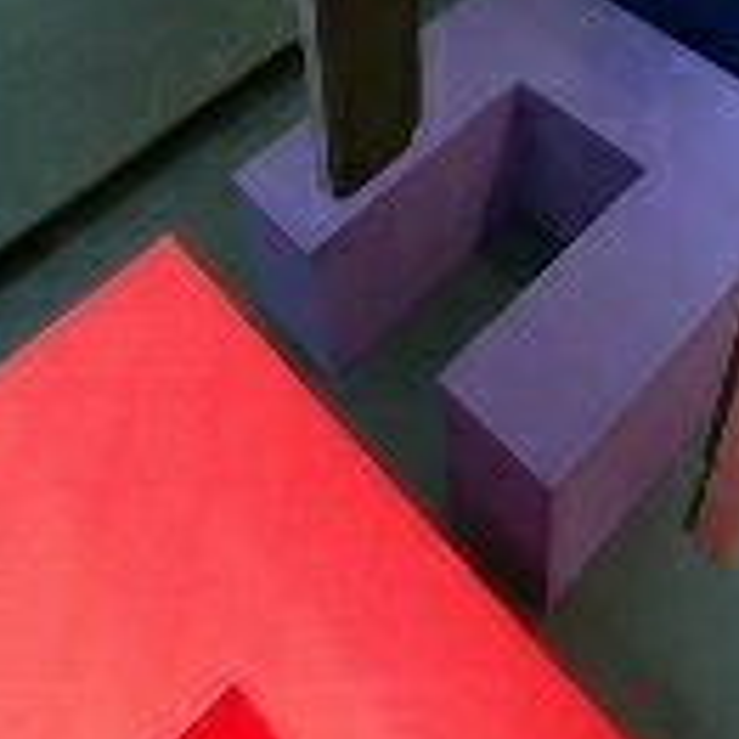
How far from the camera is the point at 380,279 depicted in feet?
0.697

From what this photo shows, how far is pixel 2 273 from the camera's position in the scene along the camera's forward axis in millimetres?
252

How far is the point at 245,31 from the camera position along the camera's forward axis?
0.894 feet

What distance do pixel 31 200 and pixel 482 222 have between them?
119 millimetres

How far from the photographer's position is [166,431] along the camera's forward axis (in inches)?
5.41

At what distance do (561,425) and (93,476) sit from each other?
0.261 ft

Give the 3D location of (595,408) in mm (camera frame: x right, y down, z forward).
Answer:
(42, 5, 160)

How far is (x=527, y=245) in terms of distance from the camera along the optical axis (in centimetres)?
23.0

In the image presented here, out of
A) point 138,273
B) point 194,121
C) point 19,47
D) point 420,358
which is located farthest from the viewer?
point 194,121

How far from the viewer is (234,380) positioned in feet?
0.462

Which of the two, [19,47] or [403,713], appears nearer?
[403,713]

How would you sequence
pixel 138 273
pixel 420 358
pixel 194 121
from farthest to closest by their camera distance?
pixel 194 121, pixel 420 358, pixel 138 273

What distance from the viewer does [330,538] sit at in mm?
123

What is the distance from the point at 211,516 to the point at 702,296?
10.2 centimetres

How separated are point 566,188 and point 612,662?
93 millimetres

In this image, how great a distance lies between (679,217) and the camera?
18.5cm

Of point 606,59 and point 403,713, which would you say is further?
point 606,59

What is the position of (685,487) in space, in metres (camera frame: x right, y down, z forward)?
(0.068, 0.019, 0.184)

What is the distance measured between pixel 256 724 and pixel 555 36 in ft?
0.519

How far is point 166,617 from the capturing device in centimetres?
12.0

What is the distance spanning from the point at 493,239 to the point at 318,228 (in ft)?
0.184

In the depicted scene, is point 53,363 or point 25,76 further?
point 25,76

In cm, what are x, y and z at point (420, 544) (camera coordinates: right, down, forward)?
(0.7, 1.8, 12.0)
